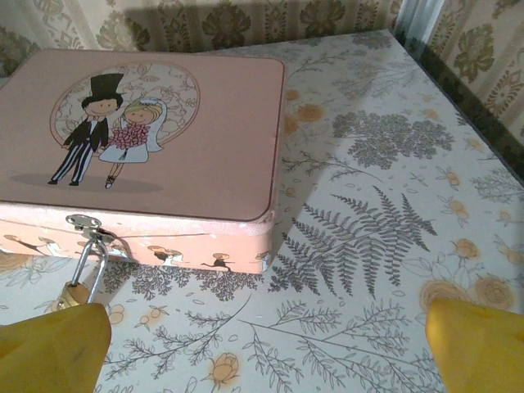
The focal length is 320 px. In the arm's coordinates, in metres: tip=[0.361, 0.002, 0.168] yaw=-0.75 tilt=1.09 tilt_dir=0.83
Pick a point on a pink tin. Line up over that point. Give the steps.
Pink tin: at (155, 145)
Going straight down, the gripper lands at: (271, 386)
Offset right in the picture ≈ -0.080 m
Offset up in the picture ≈ 0.142 m
Picture right, in the arm's axes = (cos(yaw), sin(yaw)) = (cos(-0.75), sin(-0.75)) = (0.732, -0.682)
Picture up, in the arm's axes = (-sin(yaw), cos(yaw)) = (0.682, 0.732)
Move = offset right × picture right + offset up × picture up = -0.080 × (0.732, -0.682) + 0.142 × (0.682, 0.732) = (0.038, 0.159) m
New position = tip + move = (0.361, 0.002) + (0.038, 0.159) = (0.399, 0.161) m
Length of the move = √(0.038² + 0.159²) = 0.163 m
Lined up to begin with (within 0.02 m)? 0.163 ≥ 0.02, so no
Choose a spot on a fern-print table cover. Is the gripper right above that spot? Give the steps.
Fern-print table cover: at (401, 212)
Going straight down, the gripper lands at: (271, 386)
Offset right in the picture ≈ 0.124 m
Offset up in the picture ≈ 0.138 m
Picture right, in the arm's axes = (cos(yaw), sin(yaw)) = (cos(-0.75), sin(-0.75)) = (0.732, -0.682)
Picture up, in the arm's axes = (-sin(yaw), cos(yaw)) = (0.682, 0.732)
Move = offset right × picture right + offset up × picture up = 0.124 × (0.732, -0.682) + 0.138 × (0.682, 0.732) = (0.185, 0.016) m
New position = tip + move = (0.361, 0.002) + (0.185, 0.016) = (0.546, 0.018) m
Length of the move = √(0.185² + 0.016²) = 0.186 m
Lined up (within 0.02 m)? 0.186 ≥ 0.02, so no
